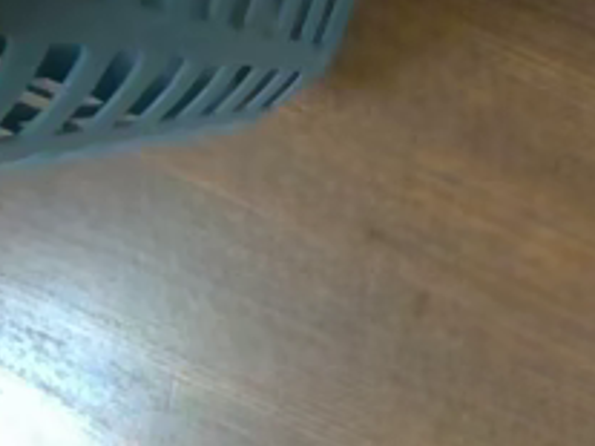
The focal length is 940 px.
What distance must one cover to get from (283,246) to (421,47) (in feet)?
0.303

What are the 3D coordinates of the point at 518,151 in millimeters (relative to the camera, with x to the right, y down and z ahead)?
(80, -26, 336)

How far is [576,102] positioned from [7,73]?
0.706 ft

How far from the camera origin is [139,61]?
0.676 ft

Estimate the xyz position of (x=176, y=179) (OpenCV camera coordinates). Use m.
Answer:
(-0.046, -0.016, 0.389)

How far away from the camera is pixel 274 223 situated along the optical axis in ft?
1.227

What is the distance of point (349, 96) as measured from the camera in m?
0.360

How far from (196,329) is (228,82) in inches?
6.01

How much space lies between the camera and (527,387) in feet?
1.109

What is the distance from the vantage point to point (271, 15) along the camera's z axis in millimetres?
262

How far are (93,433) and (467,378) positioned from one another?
0.544 ft

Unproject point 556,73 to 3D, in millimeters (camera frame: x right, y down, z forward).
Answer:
(92, -53, 330)

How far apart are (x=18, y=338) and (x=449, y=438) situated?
0.628 feet

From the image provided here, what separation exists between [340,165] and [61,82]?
182 millimetres

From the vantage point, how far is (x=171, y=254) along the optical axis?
0.391 meters

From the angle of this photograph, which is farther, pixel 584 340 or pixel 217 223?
pixel 217 223

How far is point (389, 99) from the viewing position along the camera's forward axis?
1.161 feet

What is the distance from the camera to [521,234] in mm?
337

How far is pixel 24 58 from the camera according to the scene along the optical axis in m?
0.171
